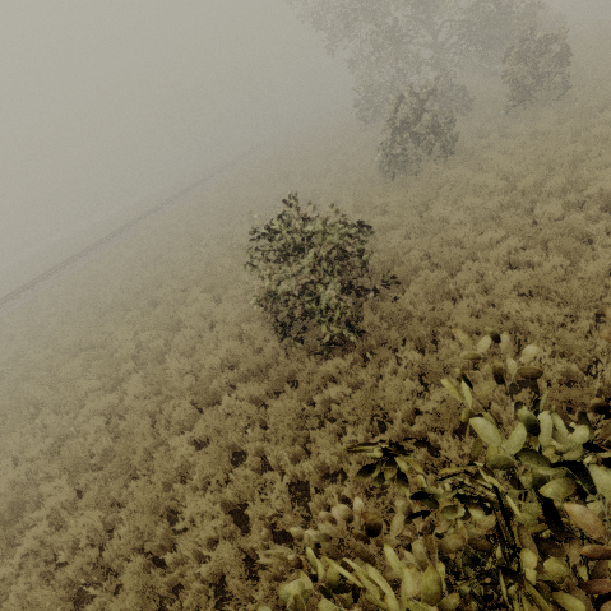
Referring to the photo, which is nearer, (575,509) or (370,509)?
(575,509)

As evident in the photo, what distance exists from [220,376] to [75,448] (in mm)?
3101

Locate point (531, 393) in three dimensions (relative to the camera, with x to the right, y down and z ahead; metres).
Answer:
(3.30, 1.28, 5.75)

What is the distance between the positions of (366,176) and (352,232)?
10765 mm

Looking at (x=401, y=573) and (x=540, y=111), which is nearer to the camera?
(x=401, y=573)

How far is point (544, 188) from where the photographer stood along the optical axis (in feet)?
33.2

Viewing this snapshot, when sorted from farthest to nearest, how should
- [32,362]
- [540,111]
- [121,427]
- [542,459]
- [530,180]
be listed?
[540,111] > [32,362] > [530,180] > [121,427] > [542,459]

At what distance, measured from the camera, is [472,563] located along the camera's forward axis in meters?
2.56

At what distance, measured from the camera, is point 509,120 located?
17.4 metres

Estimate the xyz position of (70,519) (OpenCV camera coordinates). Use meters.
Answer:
(-3.96, 3.64, 7.16)

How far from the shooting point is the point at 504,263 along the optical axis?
8.65 meters

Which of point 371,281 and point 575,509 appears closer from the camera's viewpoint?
point 575,509

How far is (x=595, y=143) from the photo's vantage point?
11.7 m

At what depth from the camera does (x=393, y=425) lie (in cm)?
595

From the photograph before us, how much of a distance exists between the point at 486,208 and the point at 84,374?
40.5 feet

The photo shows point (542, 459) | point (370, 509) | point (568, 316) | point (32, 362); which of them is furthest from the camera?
point (32, 362)

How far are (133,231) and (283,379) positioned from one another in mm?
28504

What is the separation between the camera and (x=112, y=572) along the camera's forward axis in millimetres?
6147

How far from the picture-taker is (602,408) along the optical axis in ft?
5.66

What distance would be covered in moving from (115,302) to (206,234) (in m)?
6.07

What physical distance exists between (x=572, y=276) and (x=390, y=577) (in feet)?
23.8
